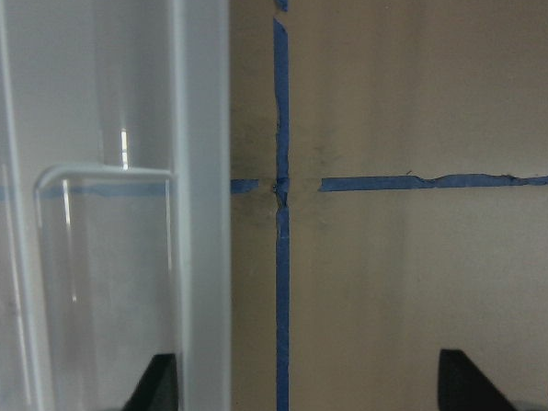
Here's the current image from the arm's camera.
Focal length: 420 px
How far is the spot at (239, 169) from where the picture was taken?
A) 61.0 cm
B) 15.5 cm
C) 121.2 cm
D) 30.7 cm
D) 30.7 cm
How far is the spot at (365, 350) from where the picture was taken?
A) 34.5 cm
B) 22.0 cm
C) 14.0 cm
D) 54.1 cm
A) 34.5 cm
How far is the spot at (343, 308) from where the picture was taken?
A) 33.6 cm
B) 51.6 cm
A) 33.6 cm
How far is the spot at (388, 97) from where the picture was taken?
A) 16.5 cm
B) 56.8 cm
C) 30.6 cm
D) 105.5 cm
C) 30.6 cm
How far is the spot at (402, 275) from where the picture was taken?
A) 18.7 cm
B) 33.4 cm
B) 33.4 cm
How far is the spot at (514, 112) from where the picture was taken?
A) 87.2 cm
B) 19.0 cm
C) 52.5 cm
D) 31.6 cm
D) 31.6 cm
